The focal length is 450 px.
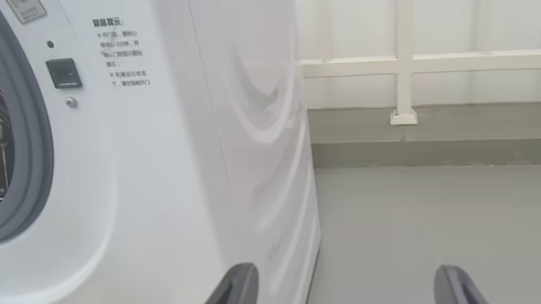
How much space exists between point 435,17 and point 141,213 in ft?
3.404

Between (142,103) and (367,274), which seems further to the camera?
(367,274)

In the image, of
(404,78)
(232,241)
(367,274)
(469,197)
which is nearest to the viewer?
(232,241)

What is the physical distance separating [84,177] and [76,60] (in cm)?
10.3

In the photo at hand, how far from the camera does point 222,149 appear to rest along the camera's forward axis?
0.413 m

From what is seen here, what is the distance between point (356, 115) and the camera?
4.454ft

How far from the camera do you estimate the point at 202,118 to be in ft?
1.246

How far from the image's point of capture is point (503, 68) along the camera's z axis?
1.144 meters

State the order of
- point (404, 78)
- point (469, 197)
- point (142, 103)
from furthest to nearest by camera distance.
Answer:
point (404, 78)
point (469, 197)
point (142, 103)

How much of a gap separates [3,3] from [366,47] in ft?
3.363

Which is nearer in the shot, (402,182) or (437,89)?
(402,182)

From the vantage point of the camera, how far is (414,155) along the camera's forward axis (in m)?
1.151

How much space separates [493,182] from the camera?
103.1 centimetres

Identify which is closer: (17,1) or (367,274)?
(17,1)

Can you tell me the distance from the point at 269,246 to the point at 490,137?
0.799 m

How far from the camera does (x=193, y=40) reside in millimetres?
369

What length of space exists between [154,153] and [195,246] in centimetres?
8.9

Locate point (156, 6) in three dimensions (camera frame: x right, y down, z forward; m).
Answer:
(-0.073, -0.093, 0.330)

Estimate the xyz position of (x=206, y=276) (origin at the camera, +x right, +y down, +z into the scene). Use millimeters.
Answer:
(-60, 115, 415)

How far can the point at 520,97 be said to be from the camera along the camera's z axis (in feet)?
4.215

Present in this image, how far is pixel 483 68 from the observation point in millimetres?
1155

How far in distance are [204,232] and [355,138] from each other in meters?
0.873

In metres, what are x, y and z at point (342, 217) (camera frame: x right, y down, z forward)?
(0.158, 0.145, 0.990)
